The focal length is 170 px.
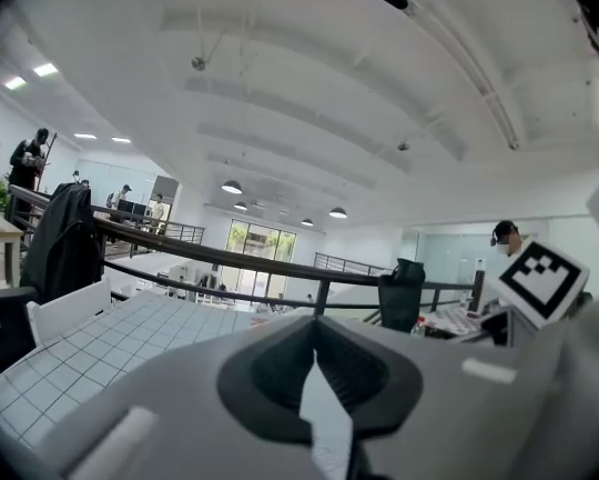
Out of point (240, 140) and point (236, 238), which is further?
point (236, 238)

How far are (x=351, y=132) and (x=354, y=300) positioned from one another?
3406 mm

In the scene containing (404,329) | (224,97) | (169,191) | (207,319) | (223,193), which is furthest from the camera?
(223,193)

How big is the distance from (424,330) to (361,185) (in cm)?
472.2

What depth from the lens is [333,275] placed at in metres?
1.045

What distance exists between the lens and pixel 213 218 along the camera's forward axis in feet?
20.611

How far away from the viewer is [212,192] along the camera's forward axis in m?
5.884

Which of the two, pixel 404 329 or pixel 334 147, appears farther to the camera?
pixel 334 147

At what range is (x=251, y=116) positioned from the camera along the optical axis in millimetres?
3115

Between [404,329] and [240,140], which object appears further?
[240,140]

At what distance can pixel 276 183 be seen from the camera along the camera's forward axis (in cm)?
574.8

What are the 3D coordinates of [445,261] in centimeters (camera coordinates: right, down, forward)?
(441.3, 70.2, 405.4)

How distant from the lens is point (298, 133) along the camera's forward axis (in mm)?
3499

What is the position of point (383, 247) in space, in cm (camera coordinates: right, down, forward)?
(252.1, 23.2, 469.7)

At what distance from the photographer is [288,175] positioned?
5138 millimetres

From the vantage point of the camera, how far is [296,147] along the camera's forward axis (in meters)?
3.979

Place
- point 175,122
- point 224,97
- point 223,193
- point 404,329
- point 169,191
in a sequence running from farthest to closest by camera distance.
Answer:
point 223,193, point 169,191, point 175,122, point 224,97, point 404,329

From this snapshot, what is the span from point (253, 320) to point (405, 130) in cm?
383.3

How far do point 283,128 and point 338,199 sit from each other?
3.317 m

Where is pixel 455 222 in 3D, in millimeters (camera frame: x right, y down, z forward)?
(3220, -332, 2660)

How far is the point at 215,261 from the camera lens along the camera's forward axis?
87.3cm

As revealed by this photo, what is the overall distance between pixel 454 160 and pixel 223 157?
6.156 meters

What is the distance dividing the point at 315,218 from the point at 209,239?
4325mm
